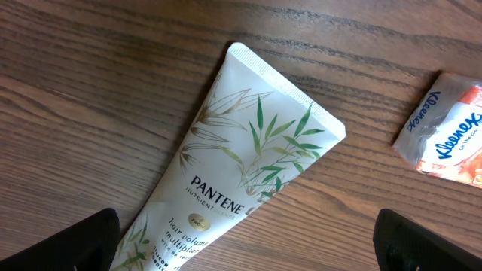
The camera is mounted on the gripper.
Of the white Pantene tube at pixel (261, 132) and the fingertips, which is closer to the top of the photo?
The white Pantene tube at pixel (261, 132)

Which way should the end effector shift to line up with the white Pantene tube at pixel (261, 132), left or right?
right

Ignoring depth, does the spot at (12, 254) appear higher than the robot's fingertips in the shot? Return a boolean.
False

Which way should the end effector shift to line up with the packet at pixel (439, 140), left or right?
right

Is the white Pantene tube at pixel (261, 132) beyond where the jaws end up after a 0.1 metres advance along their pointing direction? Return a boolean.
False

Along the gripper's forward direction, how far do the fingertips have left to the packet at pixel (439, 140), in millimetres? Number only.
43

